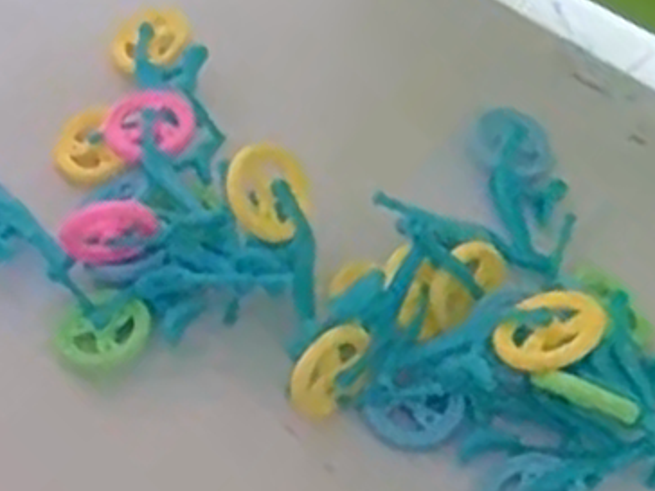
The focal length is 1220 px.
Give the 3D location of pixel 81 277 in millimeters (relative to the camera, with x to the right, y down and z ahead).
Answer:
(-76, 10, 374)

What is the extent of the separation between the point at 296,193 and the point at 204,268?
36mm

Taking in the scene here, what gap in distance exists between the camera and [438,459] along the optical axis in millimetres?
361

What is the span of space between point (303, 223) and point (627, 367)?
0.337 ft

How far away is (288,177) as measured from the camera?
0.364 metres

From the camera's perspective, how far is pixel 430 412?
1.183 feet

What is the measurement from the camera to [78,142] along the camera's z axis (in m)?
0.412

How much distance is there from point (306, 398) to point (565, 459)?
2.99 inches

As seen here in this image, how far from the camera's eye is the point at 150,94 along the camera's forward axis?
0.408 m

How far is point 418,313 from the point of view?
1.214 ft

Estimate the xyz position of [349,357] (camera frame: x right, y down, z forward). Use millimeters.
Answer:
(6, 33, 361)

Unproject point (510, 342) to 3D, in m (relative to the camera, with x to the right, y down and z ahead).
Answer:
(0.050, 0.027, 0.345)

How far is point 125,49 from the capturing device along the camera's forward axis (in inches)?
17.10

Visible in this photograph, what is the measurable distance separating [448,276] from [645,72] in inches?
5.27

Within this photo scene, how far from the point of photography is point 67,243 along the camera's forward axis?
0.366 metres

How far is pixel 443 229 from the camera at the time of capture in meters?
0.374
